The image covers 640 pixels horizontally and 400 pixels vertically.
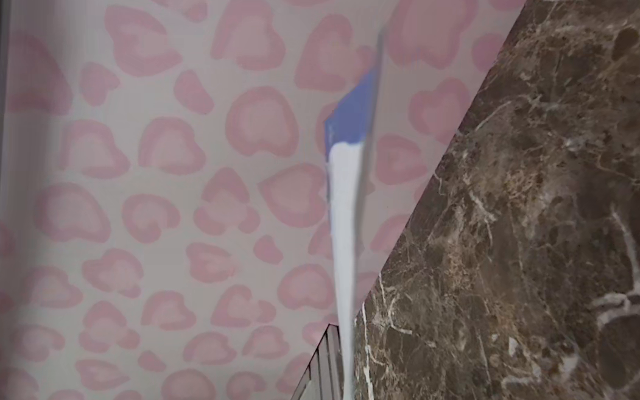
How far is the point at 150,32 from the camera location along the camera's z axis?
38.7cm

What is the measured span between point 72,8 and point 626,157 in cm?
42.3

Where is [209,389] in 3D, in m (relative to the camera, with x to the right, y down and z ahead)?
(-0.155, 0.251, 0.567)

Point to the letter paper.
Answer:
(348,257)

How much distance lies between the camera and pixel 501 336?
23.9 centimetres

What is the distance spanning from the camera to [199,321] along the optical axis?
51.8 cm

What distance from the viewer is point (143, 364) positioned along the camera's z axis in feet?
1.777

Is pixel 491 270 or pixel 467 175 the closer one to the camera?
pixel 491 270

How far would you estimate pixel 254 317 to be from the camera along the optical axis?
1.709 feet

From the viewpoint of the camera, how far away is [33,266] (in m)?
0.474

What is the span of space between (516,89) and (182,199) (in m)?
0.337

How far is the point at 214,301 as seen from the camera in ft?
1.667

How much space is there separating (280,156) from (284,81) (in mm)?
70

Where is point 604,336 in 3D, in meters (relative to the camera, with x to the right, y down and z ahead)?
(0.135, 0.060, 0.177)

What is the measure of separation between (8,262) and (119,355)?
0.522ft

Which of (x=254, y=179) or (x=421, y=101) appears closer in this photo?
(x=421, y=101)

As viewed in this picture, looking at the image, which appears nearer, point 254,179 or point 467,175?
point 467,175

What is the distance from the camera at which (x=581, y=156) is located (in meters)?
0.227
